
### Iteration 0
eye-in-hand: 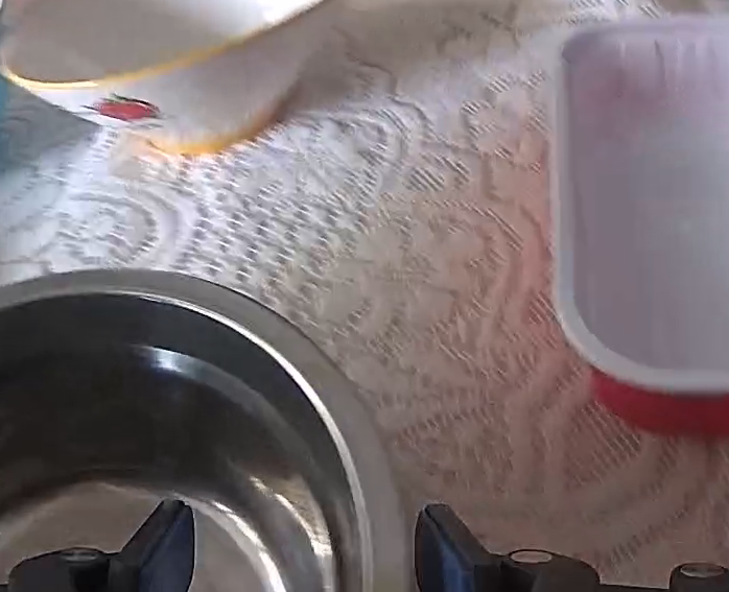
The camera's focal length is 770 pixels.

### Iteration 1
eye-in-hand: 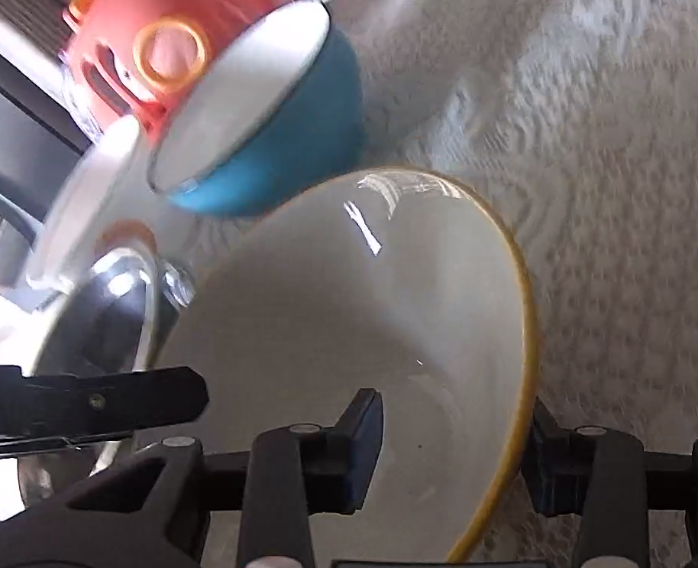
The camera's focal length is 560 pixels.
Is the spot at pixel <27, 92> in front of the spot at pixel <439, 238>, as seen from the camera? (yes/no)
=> No.
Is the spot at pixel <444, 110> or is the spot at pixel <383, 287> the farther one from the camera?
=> The spot at pixel <444, 110>.
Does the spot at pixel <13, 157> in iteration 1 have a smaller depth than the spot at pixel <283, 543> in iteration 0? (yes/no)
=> No.
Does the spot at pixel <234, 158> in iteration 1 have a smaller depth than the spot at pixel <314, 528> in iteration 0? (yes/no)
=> No.
